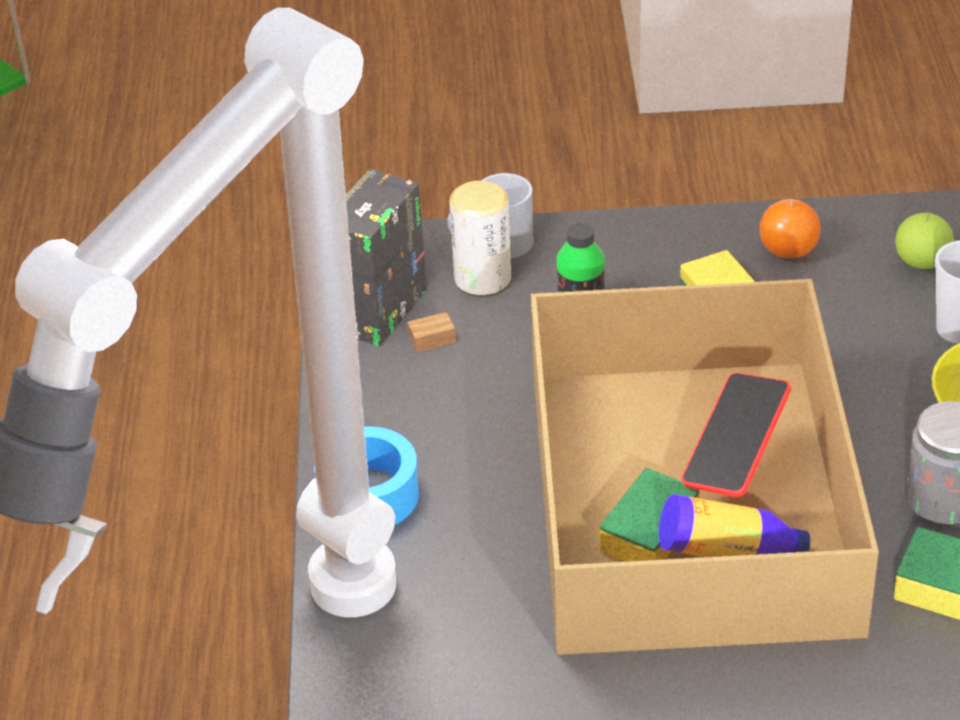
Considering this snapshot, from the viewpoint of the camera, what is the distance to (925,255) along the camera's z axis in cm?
240.2

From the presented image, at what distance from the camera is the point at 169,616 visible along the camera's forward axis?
2.937m

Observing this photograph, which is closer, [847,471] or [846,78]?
[847,471]

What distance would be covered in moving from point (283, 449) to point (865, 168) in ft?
3.849

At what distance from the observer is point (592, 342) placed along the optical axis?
2.288 meters

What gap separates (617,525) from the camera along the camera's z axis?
2.094m

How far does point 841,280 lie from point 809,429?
26.0 centimetres

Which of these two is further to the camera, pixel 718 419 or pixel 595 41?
pixel 595 41

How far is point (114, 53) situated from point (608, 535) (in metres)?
2.230

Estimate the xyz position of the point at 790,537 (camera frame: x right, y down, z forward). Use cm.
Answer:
(30.6, 17.5, 207.4)

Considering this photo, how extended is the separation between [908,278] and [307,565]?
2.603ft

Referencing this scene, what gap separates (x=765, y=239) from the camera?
244.1cm

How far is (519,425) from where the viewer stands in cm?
226.8

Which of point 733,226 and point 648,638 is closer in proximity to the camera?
point 648,638

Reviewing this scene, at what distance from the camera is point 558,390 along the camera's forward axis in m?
2.303

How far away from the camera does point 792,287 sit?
7.371ft

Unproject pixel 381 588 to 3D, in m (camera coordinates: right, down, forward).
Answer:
(-0.096, 0.224, 2.058)
